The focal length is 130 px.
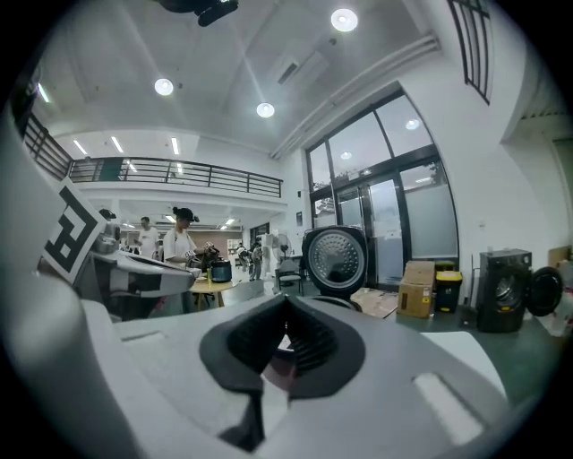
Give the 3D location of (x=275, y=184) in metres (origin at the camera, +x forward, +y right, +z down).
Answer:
(5.023, -0.510, -1.771)

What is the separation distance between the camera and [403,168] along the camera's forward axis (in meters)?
2.083

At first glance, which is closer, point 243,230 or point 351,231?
point 351,231

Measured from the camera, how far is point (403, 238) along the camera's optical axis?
214.6 cm

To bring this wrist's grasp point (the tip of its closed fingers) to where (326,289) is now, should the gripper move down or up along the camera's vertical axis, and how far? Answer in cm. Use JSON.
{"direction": "down", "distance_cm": 18.4}

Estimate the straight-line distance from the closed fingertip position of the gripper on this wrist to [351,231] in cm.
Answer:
41.1

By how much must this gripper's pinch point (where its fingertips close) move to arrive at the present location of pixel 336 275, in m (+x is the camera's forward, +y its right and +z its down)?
(0.395, 0.194, 0.126)

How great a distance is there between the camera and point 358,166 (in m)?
2.913

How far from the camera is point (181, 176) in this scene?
322.5 cm

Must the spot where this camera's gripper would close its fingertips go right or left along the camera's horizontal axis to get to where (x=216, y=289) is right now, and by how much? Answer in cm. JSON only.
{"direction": "left", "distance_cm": 69.2}

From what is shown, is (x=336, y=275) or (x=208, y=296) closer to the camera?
(x=336, y=275)

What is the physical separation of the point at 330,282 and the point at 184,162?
475.3 cm

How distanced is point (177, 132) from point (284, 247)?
16.493 feet

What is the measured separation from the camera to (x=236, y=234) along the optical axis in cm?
708.5

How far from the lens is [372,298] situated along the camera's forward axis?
2.104m

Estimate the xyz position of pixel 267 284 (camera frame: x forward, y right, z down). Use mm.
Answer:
(811, -134, 341)

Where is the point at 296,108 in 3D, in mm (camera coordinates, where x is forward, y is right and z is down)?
(3228, 245, -3620)

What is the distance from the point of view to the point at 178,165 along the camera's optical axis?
3213 mm

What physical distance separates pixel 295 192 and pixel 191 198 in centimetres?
319.2

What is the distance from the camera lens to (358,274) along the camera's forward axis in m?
0.439

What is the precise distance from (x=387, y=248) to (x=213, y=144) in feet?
19.077

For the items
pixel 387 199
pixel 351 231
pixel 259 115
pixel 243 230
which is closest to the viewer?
pixel 351 231

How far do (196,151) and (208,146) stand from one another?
44.0 centimetres

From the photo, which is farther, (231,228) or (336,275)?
(231,228)

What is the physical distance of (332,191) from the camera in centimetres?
349.9

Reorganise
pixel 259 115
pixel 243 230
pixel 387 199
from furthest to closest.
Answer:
pixel 243 230 → pixel 259 115 → pixel 387 199

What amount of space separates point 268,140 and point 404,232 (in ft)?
16.559
